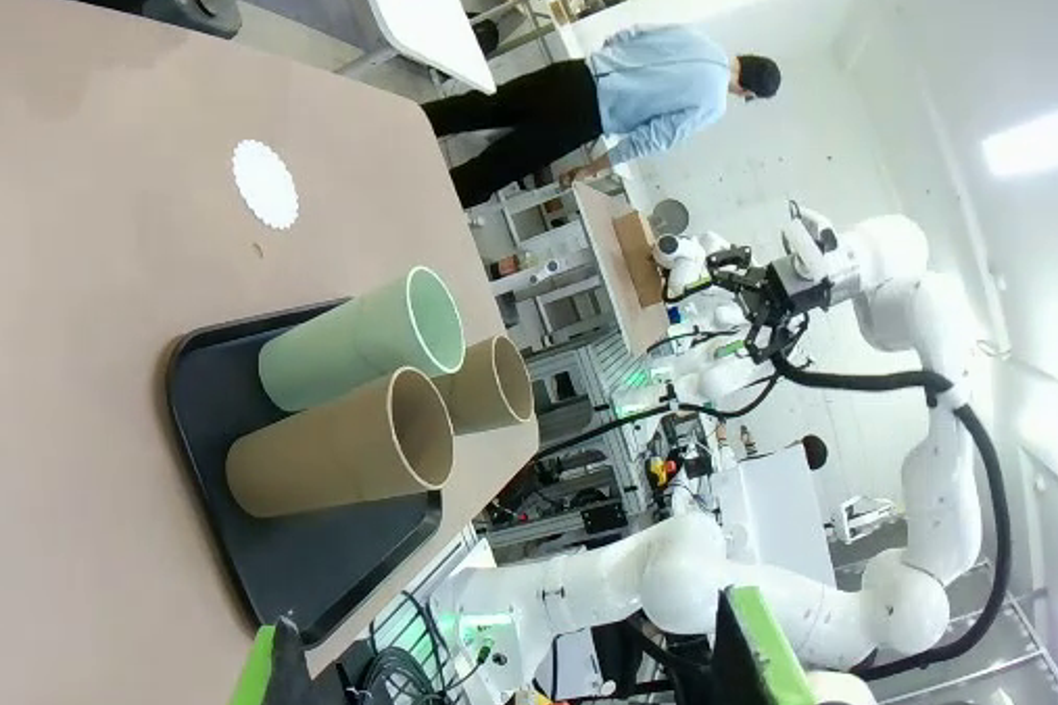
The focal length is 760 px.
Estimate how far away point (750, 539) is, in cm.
253.3
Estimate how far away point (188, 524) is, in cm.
51.2
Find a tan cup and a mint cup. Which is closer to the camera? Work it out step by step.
Tan cup: at (378, 443), depth ~ 48.6 cm
Mint cup: at (401, 326), depth ~ 55.6 cm
Compare the depths: 48.6 < 55.6
Closer to the camera: tan cup
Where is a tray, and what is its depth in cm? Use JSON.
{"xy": [314, 566], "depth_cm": 62.1}
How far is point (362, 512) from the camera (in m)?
0.709
